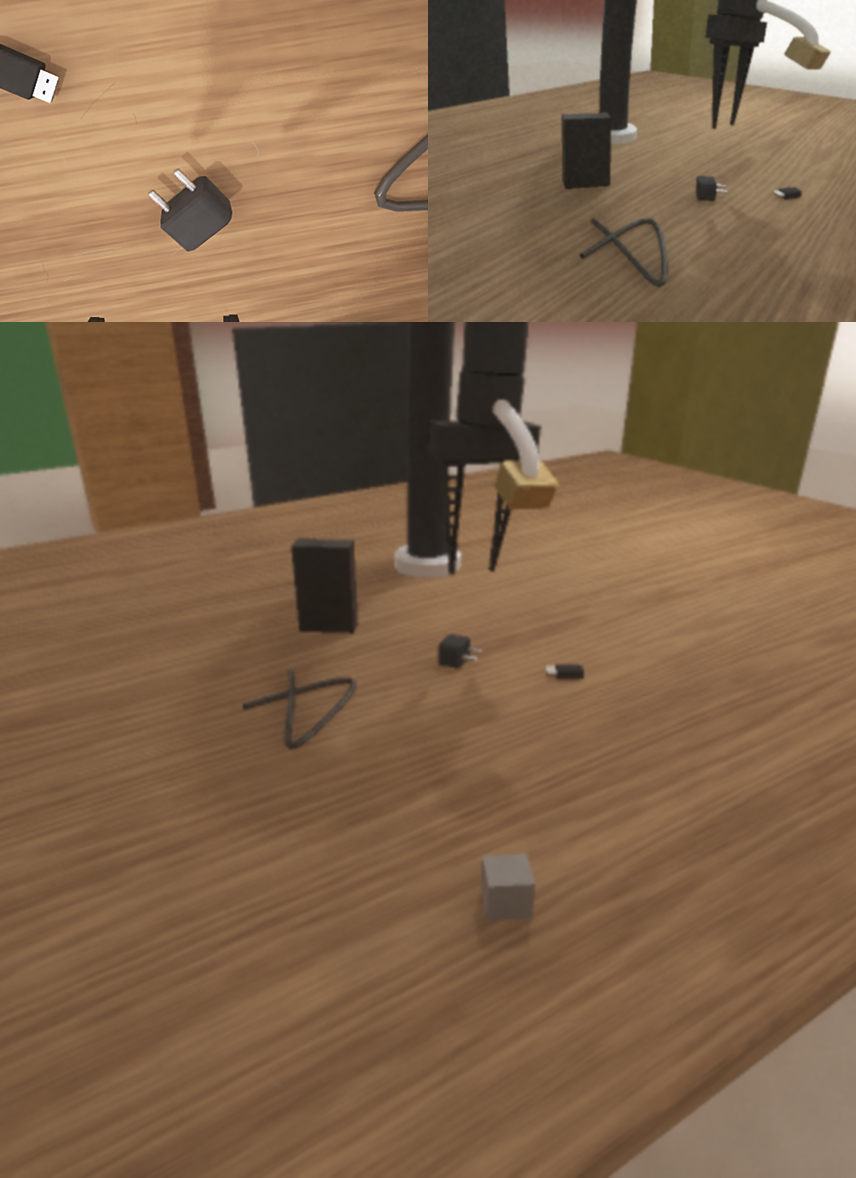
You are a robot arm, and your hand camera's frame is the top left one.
Depth to the plug seen at (26, 76), please.
roughly 17.2 centimetres
Camera distance of the charger seen at (193, 211)?
roughly 18.9 centimetres
which one is more distant the surface at (427, 109) or the surface at (68, 49)
the surface at (427, 109)
